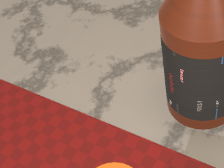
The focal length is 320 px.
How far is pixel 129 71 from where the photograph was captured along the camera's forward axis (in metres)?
0.363

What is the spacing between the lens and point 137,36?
397mm

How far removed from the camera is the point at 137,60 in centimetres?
37.1

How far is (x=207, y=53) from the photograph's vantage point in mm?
221

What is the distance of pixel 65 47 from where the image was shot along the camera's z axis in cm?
41.0

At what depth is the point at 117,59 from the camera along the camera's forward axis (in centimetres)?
37.8
